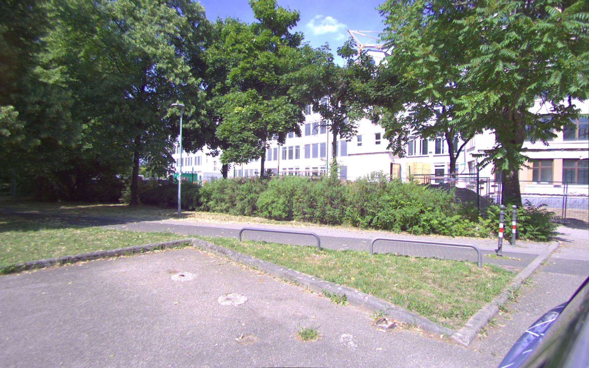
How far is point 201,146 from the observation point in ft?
57.5

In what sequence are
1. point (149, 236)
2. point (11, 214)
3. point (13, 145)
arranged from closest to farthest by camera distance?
point (149, 236) → point (13, 145) → point (11, 214)

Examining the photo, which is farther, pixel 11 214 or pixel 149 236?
pixel 11 214

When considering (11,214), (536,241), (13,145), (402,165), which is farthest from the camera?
(402,165)

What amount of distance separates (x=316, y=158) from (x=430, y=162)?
20645 mm

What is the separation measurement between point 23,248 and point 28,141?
14.1 ft

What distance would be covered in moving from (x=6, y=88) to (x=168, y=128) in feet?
27.2

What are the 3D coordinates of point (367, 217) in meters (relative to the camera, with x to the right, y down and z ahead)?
(2.55, 1.20, 10.16)

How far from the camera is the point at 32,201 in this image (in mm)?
18606

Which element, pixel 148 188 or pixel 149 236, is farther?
pixel 148 188

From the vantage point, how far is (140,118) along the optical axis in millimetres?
13985

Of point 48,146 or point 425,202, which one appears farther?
point 48,146

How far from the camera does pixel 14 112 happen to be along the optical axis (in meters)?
8.80

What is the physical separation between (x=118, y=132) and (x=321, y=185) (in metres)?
8.81

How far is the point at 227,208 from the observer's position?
1357cm

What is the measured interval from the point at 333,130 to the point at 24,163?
10203 mm

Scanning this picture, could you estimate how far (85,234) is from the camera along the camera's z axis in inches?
308

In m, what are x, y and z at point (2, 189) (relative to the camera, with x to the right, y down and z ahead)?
(-24.07, 0.70, 25.46)

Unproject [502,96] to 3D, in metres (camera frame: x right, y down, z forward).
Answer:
(5.74, -2.19, 8.26)

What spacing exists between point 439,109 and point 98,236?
37.0 feet

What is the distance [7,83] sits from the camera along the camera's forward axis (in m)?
8.92

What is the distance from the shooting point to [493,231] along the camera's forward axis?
30.2 feet

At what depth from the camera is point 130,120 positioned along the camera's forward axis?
13.2m
